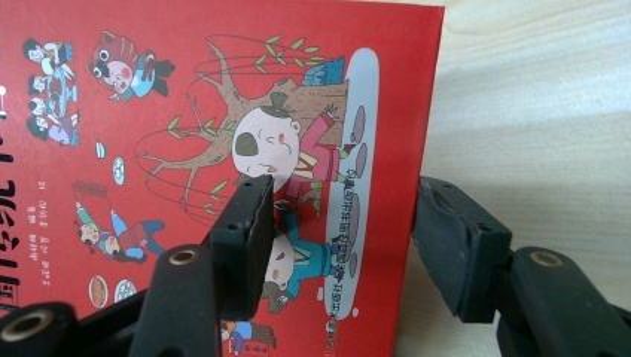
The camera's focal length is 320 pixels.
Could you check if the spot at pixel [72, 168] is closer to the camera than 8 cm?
No.
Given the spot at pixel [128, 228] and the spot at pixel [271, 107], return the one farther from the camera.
The spot at pixel [128, 228].
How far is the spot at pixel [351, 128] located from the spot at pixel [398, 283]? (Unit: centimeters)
~5 cm.
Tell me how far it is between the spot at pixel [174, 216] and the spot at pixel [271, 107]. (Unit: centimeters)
~5 cm.
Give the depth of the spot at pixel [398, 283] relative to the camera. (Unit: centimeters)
~10 cm.
